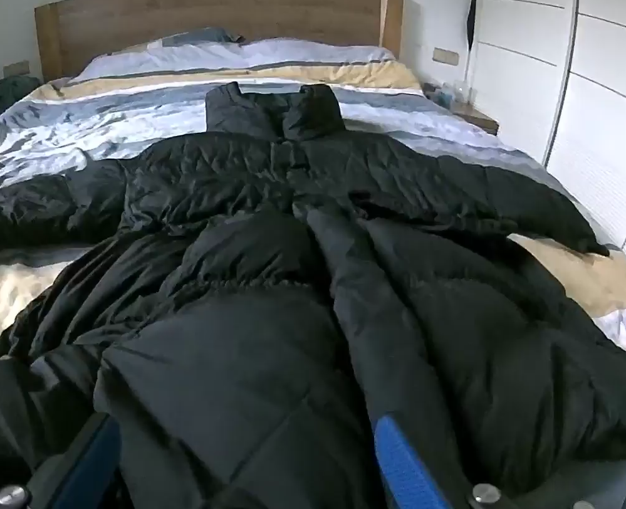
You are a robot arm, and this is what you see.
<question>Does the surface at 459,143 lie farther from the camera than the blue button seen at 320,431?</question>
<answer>Not in the image.</answer>
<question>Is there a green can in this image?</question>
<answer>No.</answer>
